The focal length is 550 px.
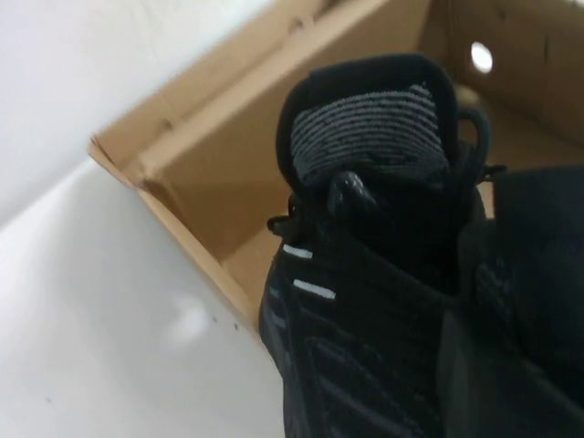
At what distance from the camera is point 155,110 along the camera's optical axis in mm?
571

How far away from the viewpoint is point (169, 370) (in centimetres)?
45.9

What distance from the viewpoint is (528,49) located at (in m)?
0.44

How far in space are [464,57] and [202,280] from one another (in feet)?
1.03

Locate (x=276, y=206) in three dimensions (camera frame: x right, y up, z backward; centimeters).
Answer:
(-1.1, 2.2, -49.8)

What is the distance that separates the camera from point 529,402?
70 millimetres

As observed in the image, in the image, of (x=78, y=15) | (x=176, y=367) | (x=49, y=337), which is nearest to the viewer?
(x=176, y=367)

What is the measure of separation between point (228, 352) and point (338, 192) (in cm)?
31.1

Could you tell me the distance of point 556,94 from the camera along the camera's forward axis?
0.45 meters

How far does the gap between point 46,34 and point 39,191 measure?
176 mm

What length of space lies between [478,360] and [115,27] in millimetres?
604

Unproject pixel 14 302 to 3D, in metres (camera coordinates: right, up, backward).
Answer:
(-0.270, -0.070, -0.549)

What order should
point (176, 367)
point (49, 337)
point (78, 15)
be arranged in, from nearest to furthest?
point (176, 367), point (49, 337), point (78, 15)

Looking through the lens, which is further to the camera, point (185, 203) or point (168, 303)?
point (168, 303)

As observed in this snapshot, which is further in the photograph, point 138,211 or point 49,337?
point 138,211

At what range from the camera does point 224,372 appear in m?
0.44

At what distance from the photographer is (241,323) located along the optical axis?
1.521 ft

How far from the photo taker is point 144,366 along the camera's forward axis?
468 mm

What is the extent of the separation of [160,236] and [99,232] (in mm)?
74

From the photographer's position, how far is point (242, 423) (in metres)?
0.42

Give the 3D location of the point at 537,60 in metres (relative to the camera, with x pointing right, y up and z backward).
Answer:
(0.198, 0.137, -0.446)

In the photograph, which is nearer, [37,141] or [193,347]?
[193,347]
